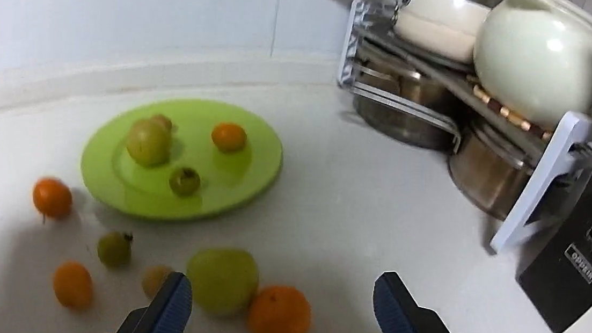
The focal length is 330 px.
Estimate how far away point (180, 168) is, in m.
0.292
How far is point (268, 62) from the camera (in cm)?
52.0
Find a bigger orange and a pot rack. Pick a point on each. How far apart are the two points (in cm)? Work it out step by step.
Bigger orange: pixel (279, 313), depth ≈ 19.4 cm
Pot rack: pixel (550, 165), depth ≈ 20.9 cm
Difference in the image plane ≈ 24.4 cm
Depth difference = 20.9 - 19.4 = 1.5 cm
Total distance = √(difference in the image plane² + depth difference²) = √(24.4² + 1.5²) = 24.4 cm
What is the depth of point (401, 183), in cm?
37.4
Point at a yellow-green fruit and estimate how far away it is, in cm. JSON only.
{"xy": [223, 276], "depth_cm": 19.9}
